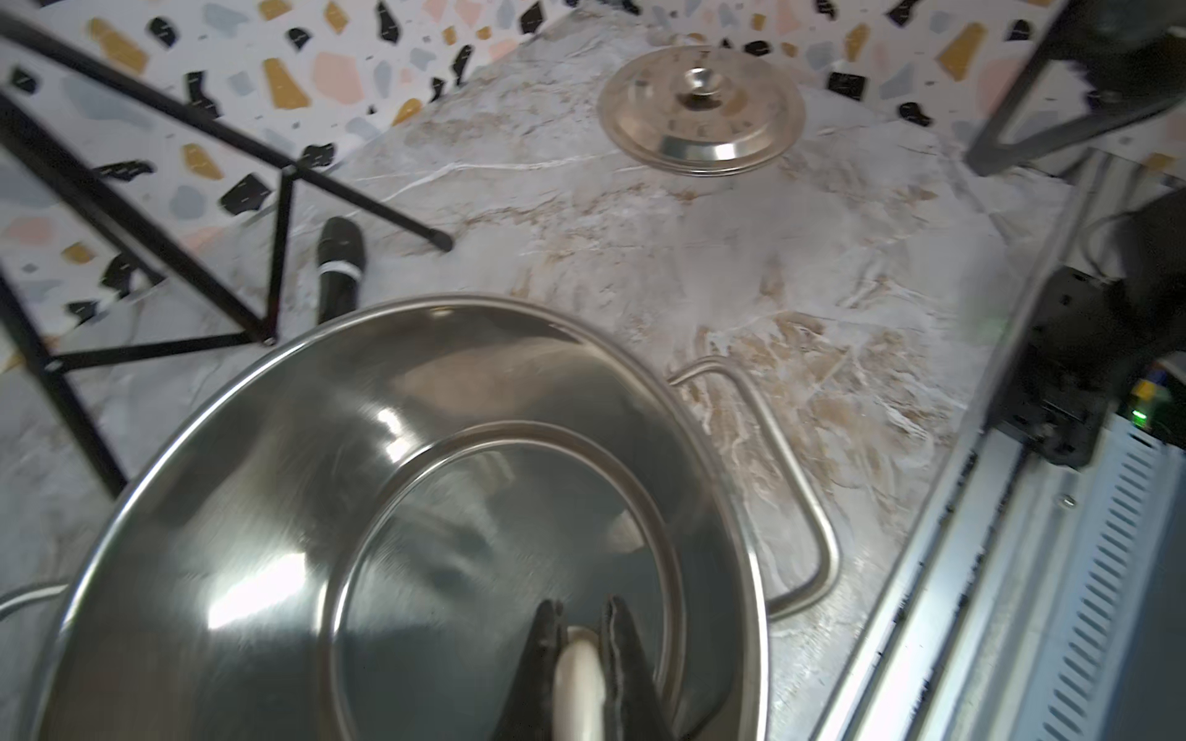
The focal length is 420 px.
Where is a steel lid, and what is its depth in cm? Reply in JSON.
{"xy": [702, 112], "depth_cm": 52.4}
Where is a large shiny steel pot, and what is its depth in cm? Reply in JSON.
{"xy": [446, 464], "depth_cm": 34.7}
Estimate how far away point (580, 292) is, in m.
0.42
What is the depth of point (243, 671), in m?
0.22
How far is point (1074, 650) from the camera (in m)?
0.28
